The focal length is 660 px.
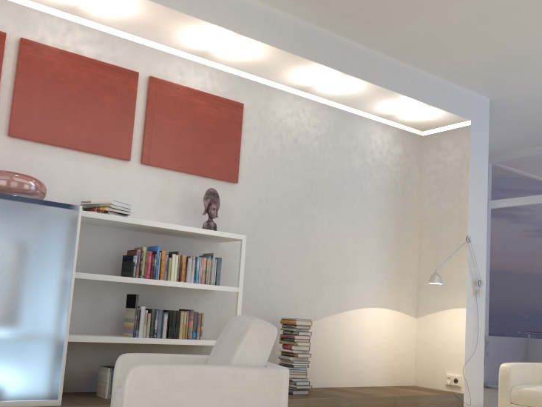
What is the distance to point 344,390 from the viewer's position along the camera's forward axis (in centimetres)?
662

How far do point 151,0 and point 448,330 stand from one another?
15.4 ft

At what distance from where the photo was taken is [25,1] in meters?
5.34

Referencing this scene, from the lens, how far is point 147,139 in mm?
5808

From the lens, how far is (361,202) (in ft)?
24.1

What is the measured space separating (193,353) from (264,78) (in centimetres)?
280

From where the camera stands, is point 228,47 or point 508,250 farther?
point 508,250

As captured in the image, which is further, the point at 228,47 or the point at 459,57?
the point at 459,57

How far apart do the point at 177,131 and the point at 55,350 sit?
231 centimetres

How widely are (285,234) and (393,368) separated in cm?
213

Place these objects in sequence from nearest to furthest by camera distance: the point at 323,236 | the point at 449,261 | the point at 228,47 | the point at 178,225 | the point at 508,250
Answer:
the point at 178,225 → the point at 228,47 → the point at 323,236 → the point at 449,261 → the point at 508,250

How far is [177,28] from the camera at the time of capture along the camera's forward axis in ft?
18.6

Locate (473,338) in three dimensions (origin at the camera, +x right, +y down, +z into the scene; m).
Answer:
(2.25, 1.50, 7.20)

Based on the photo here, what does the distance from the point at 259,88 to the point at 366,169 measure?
1.63 metres

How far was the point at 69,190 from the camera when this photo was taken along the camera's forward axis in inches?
212

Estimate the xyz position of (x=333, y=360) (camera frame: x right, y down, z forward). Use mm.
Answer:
(666, 1665, 6879)

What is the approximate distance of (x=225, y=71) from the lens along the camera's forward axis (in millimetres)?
6422

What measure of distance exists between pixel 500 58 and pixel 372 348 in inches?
132

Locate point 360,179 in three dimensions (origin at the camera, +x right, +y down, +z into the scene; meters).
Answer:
(1.01, -0.27, 7.37)

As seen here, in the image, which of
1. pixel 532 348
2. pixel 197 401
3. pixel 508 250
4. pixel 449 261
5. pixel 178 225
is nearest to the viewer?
pixel 197 401

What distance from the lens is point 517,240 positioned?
43.3 ft

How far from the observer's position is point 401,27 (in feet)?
20.1
